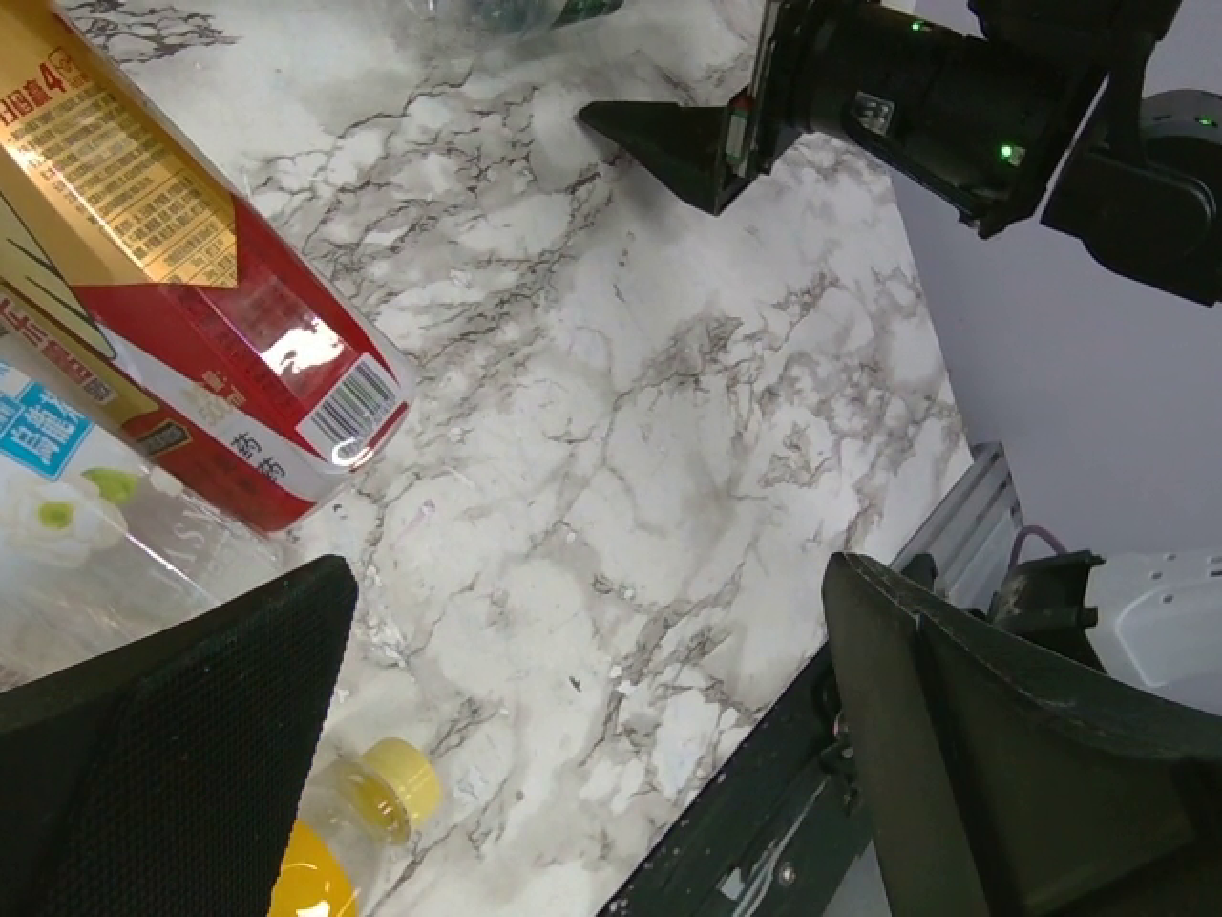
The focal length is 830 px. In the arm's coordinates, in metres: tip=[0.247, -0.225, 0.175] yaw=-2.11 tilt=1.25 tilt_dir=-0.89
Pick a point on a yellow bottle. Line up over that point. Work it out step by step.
Yellow bottle: at (373, 793)
Going straight down, the gripper lands at: (222, 611)
Gap right in the image ≈ 0.041 m
Gap up in the image ≈ -0.057 m
Image right, in the arm's axes = (cos(yaw), sin(yaw)) = (cos(-2.11), sin(-2.11)) = (-0.513, -0.858)
Image up, in the arm's axes = (-sin(yaw), cos(yaw)) = (0.858, -0.513)
Move = gap right · image right + gap up · image up = 0.041 · (-0.513, -0.858) + (-0.057) · (0.858, -0.513) = (-0.070, -0.006) m
Target = tip + move = (0.247, -0.225) + (-0.070, -0.006) = (0.177, -0.231) m
Length of the move = √((-0.070)² + (-0.006)²) = 0.070 m
Already lined up (within 0.02 m)? 0.070 ≥ 0.02, so no
